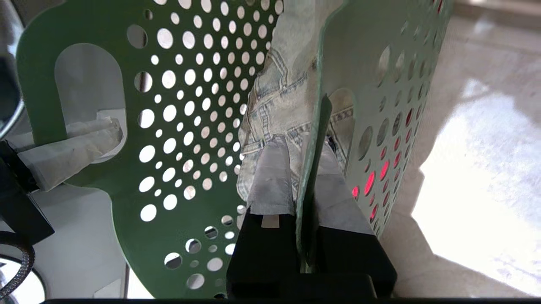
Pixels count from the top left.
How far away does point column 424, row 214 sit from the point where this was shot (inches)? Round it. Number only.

22

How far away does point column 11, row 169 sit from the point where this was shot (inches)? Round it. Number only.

7

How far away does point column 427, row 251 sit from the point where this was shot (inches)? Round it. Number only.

22

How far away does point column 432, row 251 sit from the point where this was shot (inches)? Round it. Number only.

22

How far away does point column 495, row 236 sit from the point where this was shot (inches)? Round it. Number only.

19

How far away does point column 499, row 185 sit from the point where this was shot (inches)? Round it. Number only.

19

